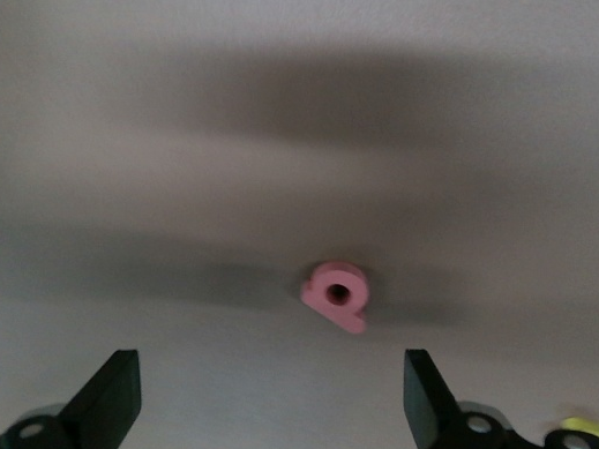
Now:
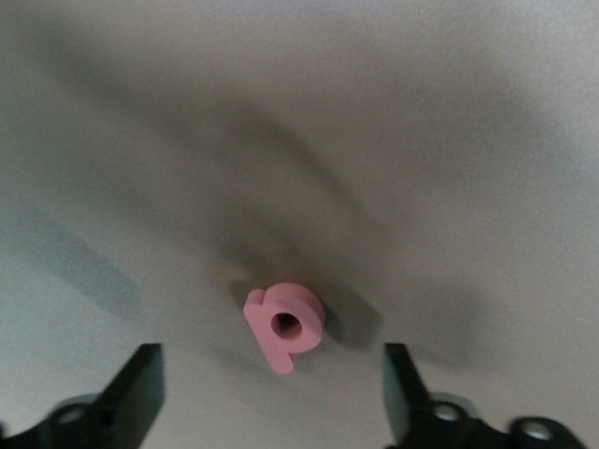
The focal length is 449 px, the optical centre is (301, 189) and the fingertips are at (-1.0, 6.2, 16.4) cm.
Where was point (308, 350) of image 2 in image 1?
[365, 304]
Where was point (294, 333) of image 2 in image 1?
[346, 298]
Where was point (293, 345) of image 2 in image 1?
[350, 307]
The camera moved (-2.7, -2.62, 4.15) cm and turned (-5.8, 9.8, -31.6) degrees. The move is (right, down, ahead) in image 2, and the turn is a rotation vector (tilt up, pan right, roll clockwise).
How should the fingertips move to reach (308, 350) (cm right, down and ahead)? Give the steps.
In image 1: (365, 304)
Lens distortion: small
Corrected for the turn = (365, 304) rotated by (5.8, -9.8, 31.6) degrees = (235, 254)
Disparity in y = 254 - 350 = -96 px
Pixels from centre = 254 - 189 = 65 px
Depth = (focal length * move down - pixels from centre * move ahead) / disparity = (449 * (-2.62) - 65 * 4.15) / (-96) = (-1176.38 - 269.75) / (-96) = -1446.13 / (-96) = 15.1 cm
Right of the camera = (x - centre x) * depth / focal length = (308 - 301) * 15.1 / 449 = 0.2 cm
Down from the camera = (y - centre y) * depth / focal length = (350 - 189) * 15.1 / 449 = 5.4 cm
Offset = (right, down, depth) - fingertips = (0.2, 5.4, 15.1) - (-1.0, 6.2, 16.4) = (1.2, -0.8, -1.3) cm
Between the fingers? yes
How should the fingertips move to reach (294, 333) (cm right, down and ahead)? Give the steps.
In image 1: (346, 298)
Lens distortion: small
Corrected for the turn = (346, 298) rotated by (5.8, -9.8, 31.6) degrees = (222, 240)
Disparity in y = 240 - 333 = -93 px
Pixels from centre = 240 - 189 = 51 px
Depth = (focal length * move down - pixels from centre * move ahead) / disparity = (449 * (-2.62) - 51 * 4.15) / (-93) = (-1176.38 - 211.65) / (-93) = -1388.03 / (-93) = 14.9 cm
Right of the camera = (x - centre x) * depth / focal length = (294 - 301) * 14.9 / 449 = -0.2 cm
Down from the camera = (y - centre y) * depth / focal length = (333 - 189) * 14.9 / 449 = 4.8 cm
Offset = (right, down, depth) - fingertips = (-0.2, 4.8, 14.9) - (-1.0, 6.2, 16.4) = (0.8, -1.4, -1.5) cm
Between the fingers? maybe
